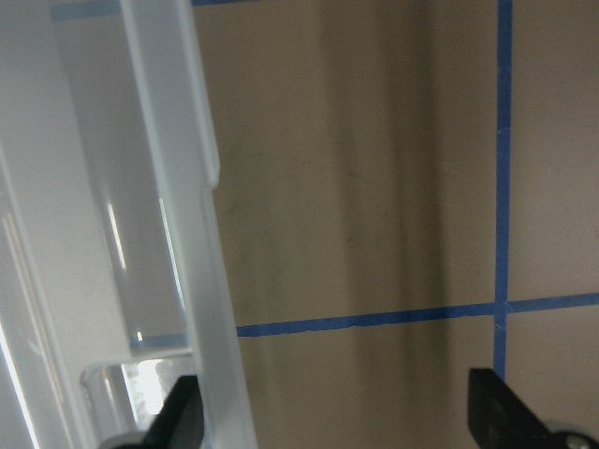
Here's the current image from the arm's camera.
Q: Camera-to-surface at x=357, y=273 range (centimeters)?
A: 33.2cm.
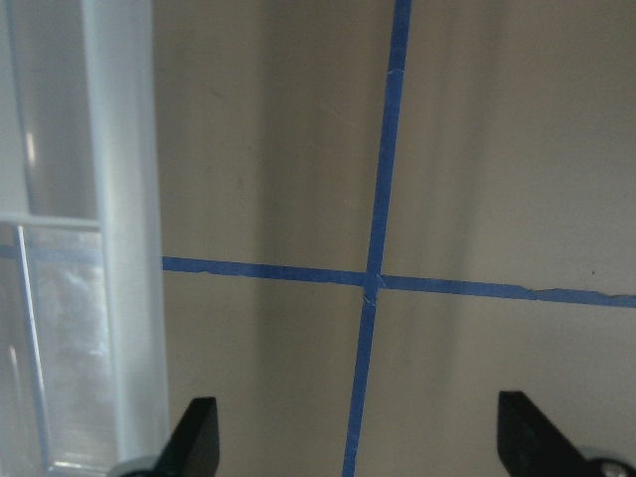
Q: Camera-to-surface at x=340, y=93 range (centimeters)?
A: 28.6cm.
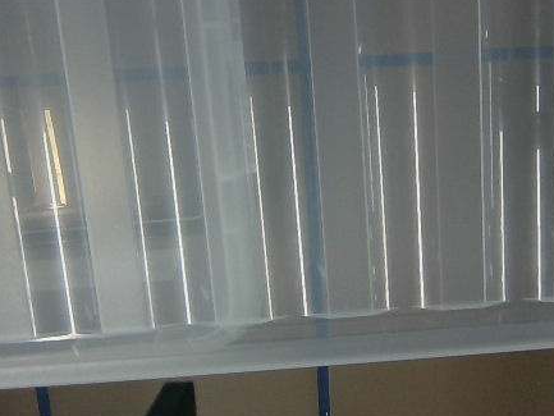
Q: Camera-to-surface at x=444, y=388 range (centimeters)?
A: 53.9cm.
